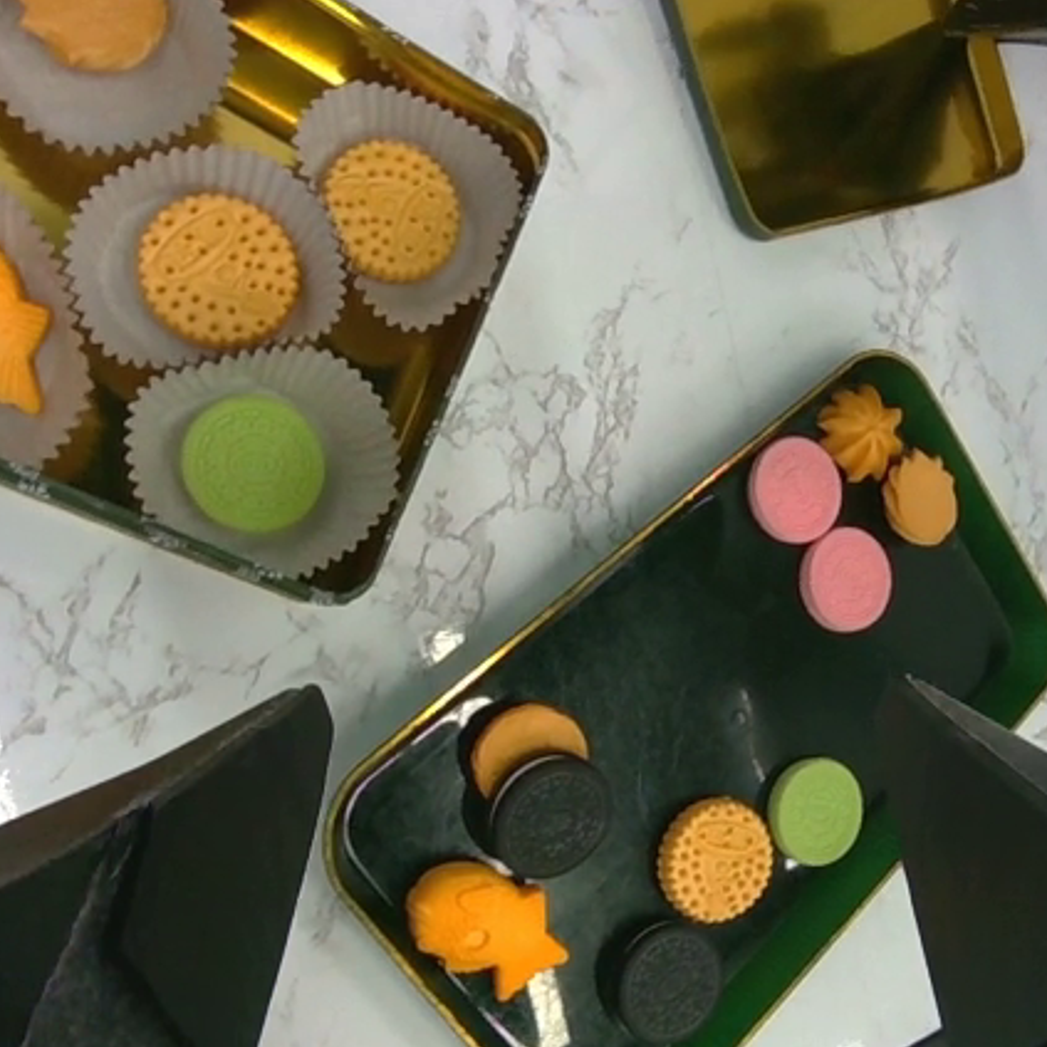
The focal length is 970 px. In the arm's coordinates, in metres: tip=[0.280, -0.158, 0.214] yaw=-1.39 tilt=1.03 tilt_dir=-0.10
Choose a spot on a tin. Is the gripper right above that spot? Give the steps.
Tin: pixel (298, 63)
Spot straight below the gripper: (352, 688)
Error right in the image ≈ -0.028 m
Error up in the image ≈ 0.204 m
Image right, in the arm's axes = (cos(yaw), sin(yaw)) = (cos(-1.39), sin(-1.39)) = (0.180, -0.984)
Image up, in the arm's axes = (-sin(yaw), cos(yaw)) = (0.984, 0.180)
Move = error right · image right + error up · image up = -0.028 · (0.180, -0.984) + 0.204 · (0.984, 0.180) = (0.196, 0.064) m
Target = tip + move = (0.280, -0.158) + (0.196, 0.064) = (0.476, -0.094) m
Length of the move = √(0.196² + 0.064²) = 0.206 m
Lined up (within 0.02 m)? 0.206 ≥ 0.02, so no
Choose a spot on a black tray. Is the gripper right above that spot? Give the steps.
Black tray: pixel (694, 644)
Spot straight below the gripper: (352, 688)
Error right in the image ≈ 0.134 m
Error up in the image ≈ 0.016 m
Image right, in the arm's axes = (cos(yaw), sin(yaw)) = (cos(-1.39), sin(-1.39)) = (0.180, -0.984)
Image up, in the arm's axes = (-sin(yaw), cos(yaw)) = (0.984, 0.180)
Move = error right · image right + error up · image up = 0.134 · (0.180, -0.984) + 0.016 · (0.984, 0.180) = (0.040, -0.129) m
Target = tip + move = (0.280, -0.158) + (0.040, -0.129) = (0.320, -0.287) m
Length of the move = √(0.040² + (-0.129)²) = 0.135 m
Lined up (within 0.02 m)? 0.135 ≥ 0.02, so no
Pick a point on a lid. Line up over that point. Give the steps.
Lid: pixel (842, 100)
Spot straight below the gripper: (352, 688)
Error right in the image ≈ 0.209 m
Error up in the image ≈ 0.263 m
Image right, in the arm's axes = (cos(yaw), sin(yaw)) = (cos(-1.39), sin(-1.39)) = (0.180, -0.984)
Image up, in the arm's axes = (-sin(yaw), cos(yaw)) = (0.984, 0.180)
Move = error right · image right + error up · image up = 0.209 · (0.180, -0.984) + 0.263 · (0.984, 0.180) = (0.296, -0.158) m
Target = tip + move = (0.280, -0.158) + (0.296, -0.158) = (0.576, -0.316) m
Length of the move = √(0.296² + (-0.158)²) = 0.336 m
Lined up before the move (within 0.02 m)? 0.336 ≥ 0.02, so no
